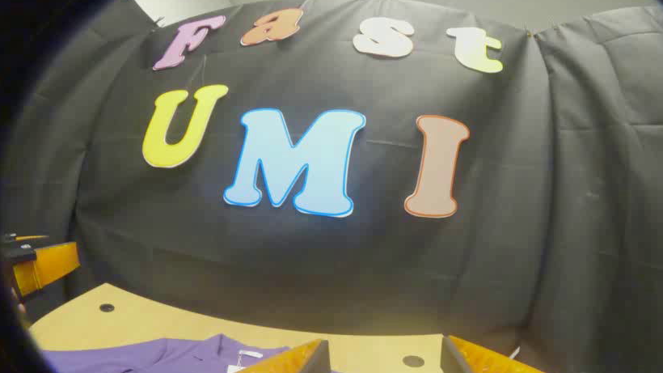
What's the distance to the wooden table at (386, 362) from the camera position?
461 millimetres
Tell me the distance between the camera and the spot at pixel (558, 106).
580 millimetres
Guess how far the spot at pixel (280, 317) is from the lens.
625 millimetres
